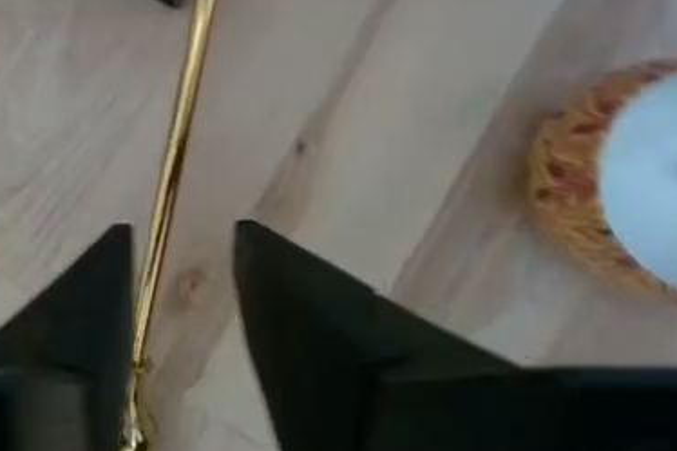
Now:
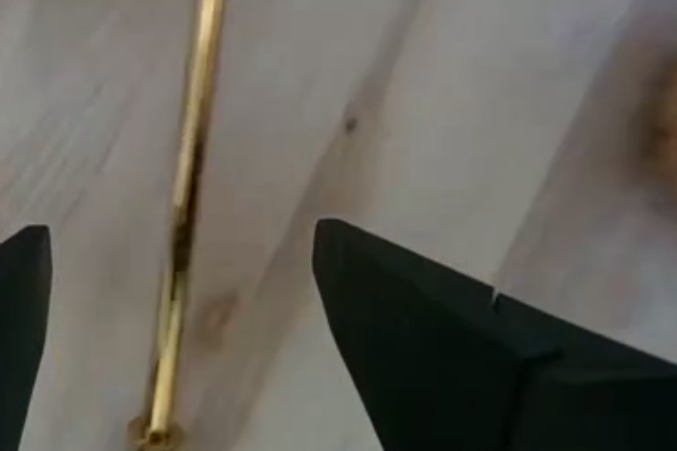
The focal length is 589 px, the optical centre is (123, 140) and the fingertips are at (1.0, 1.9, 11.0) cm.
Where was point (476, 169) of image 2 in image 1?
[394, 188]
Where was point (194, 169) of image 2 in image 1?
[175, 173]
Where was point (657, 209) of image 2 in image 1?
[522, 229]
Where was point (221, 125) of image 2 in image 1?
[196, 138]
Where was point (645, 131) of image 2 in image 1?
[518, 168]
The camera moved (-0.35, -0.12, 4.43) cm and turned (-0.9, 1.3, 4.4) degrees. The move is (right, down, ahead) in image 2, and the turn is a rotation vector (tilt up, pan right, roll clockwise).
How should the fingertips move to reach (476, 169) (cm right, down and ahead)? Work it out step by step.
Match in image 1: (394, 188)
Lens distortion: small
With the camera's turn undone = (394, 188) rotated by (0.9, -1.3, -4.4) degrees = (380, 158)
Parallax in x = 380 - 476 = -96 px
Pixels from centre = 380 - 123 = 257 px
Depth = (focal length * move right - pixels from centre * move ahead) / parallax = (589 * (-0.35) - 257 * 4.43) / (-96) = (-206.15 - 1138.51) / (-96) = -1344.66 / (-96) = 14.0 cm
Right of the camera = (x - centre x) * depth / focal length = (476 - 123) * 14.0 / 589 = 8.4 cm
Down from the camera = (y - centre y) * depth / focal length = (169 - 140) * 14.0 / 589 = 0.7 cm
From the fingertips = (right, down, depth) - fingertips = (8.4, 0.7, 14.0) - (1.0, 1.9, 11.0) = (7.4, -1.2, 3.0) cm
Is that point where the fingertips would close? no
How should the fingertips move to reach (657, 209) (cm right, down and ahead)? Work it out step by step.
Match in image 1: (522, 229)
Lens distortion: small
With the camera's turn undone = (522, 229) rotated by (0.9, -1.3, -4.4) degrees = (507, 188)
Parallax in x = 507 - 657 = -150 px
Pixels from centre = 507 - 123 = 384 px
Depth = (focal length * move right - pixels from centre * move ahead) / parallax = (589 * (-0.35) - 384 * 4.43) / (-150) = (-206.15 - 1701.12) / (-150) = -1907.27 / (-150) = 12.7 cm
Right of the camera: about 11.7 cm
Down from the camera: about 1.5 cm
From the fingertips = (right, down, depth) - fingertips = (11.7, 1.5, 12.7) - (1.0, 1.9, 11.0) = (10.7, -0.4, 1.7) cm
Is that point where the fingertips would close? no
